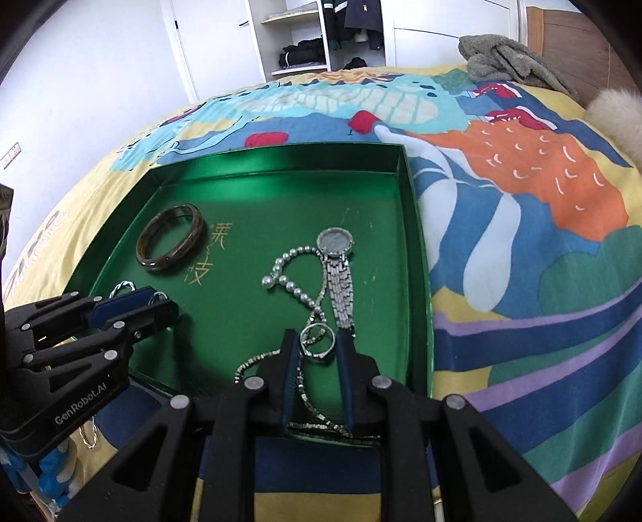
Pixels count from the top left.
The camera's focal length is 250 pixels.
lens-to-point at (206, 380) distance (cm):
12.2
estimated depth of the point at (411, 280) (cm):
13.5
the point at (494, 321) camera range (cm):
11.0
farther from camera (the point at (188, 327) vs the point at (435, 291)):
point at (188, 327)
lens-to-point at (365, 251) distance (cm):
16.2
